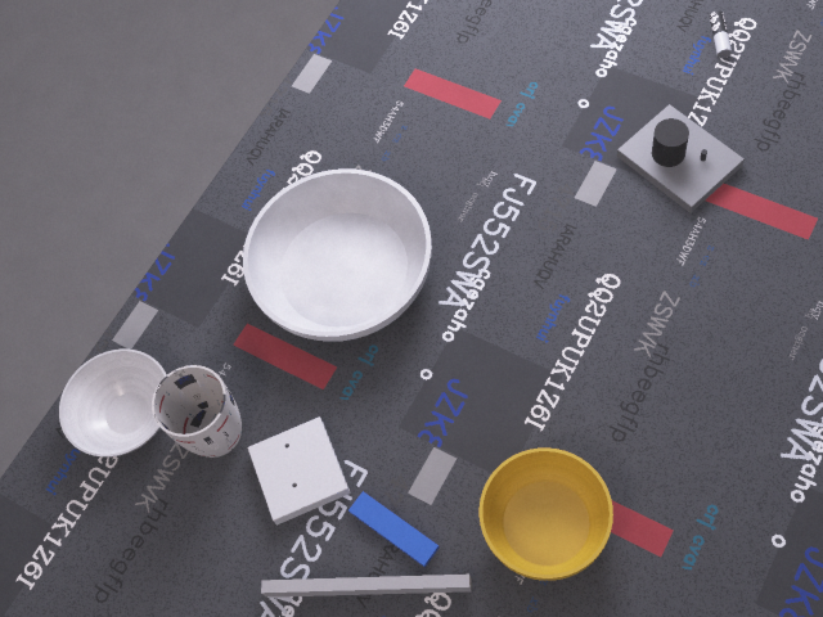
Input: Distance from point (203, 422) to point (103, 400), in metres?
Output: 0.10
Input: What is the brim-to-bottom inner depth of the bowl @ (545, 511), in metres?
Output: 0.04
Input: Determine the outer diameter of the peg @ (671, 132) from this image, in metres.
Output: 0.03
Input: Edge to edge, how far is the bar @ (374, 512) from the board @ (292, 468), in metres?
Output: 0.01
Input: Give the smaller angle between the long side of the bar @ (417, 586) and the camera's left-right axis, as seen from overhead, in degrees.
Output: 0
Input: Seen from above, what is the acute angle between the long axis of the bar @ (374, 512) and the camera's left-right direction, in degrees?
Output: 37
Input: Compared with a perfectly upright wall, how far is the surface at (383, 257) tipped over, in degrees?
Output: 90
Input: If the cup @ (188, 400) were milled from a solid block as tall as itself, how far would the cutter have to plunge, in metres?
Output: 0.07
